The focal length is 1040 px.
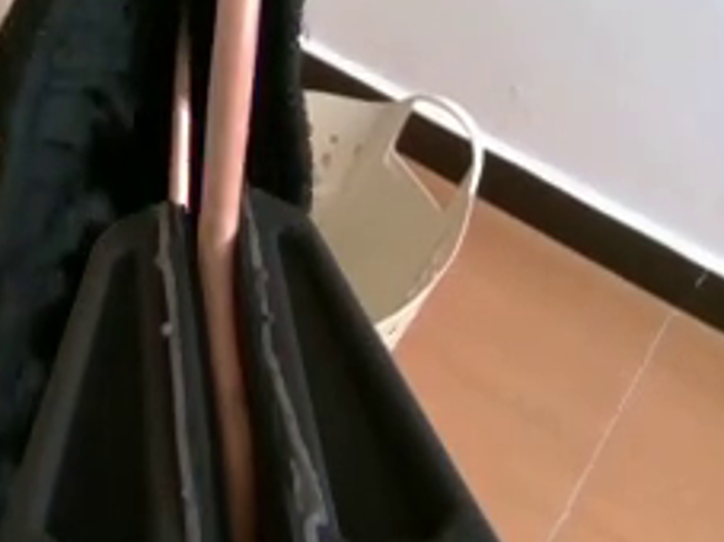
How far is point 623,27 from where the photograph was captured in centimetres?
141.1

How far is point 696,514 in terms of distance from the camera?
1.409 m

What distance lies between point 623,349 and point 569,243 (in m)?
0.183

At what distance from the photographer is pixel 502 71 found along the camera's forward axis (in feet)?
5.058

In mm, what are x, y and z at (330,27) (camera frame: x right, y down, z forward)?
(-55, -383, 1657)

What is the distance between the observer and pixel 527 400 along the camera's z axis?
146.7 cm

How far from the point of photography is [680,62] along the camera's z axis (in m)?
1.404

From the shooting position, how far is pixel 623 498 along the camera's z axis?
4.597 ft

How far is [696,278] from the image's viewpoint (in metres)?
1.570

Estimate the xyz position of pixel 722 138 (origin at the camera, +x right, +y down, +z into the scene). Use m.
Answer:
(0.437, -0.166, 1.432)

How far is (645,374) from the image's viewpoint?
5.050 ft

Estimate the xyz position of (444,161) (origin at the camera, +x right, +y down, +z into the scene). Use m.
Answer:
(0.119, -0.171, 1.680)

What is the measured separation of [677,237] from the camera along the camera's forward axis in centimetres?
155.2
